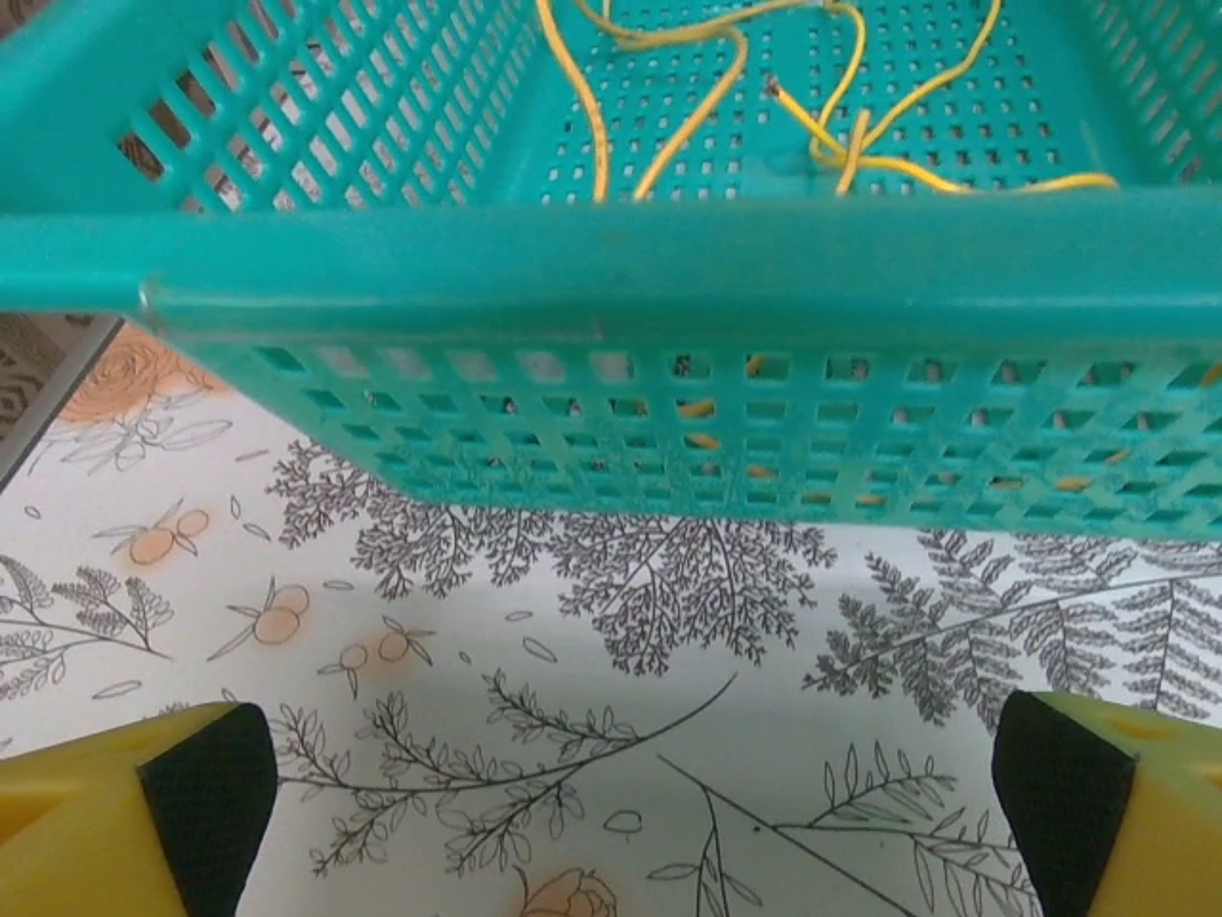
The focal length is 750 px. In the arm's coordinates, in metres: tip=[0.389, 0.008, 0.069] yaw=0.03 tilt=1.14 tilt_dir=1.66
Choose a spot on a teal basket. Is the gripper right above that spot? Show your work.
Teal basket: pixel (631, 287)
Spot straight below the gripper: (666, 832)
Offset right in the image: about 0.007 m (measured parallel to the ground, though from here the point appears left of the landing spot)
Offset up in the image: about 0.023 m
Image right, in the arm's axes = (cos(yaw), sin(yaw)) = (cos(0.03), sin(0.03)) = (1.000, 0.030)
Image up, in the arm's axes = (-sin(yaw), cos(yaw)) = (-0.030, 1.000)
Move = offset right * image right + offset up * image up = 0.007 * (1.000, 0.030) + 0.023 * (-0.030, 1.000) = (0.006, 0.023) m
New position = tip + move = (0.389, 0.008) + (0.006, 0.023) = (0.395, 0.031) m
Distance to move = sqrt(0.006^2 + 0.023^2) = 0.024 m
Lined up (within 0.02 m)? 0.024 >= 0.02, so no
